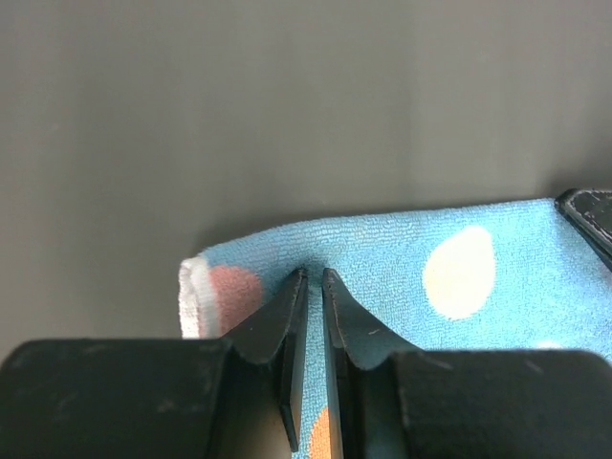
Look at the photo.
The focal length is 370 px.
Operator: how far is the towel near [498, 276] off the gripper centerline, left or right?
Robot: right: 9 cm
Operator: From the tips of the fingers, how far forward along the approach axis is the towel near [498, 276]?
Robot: about 2 cm
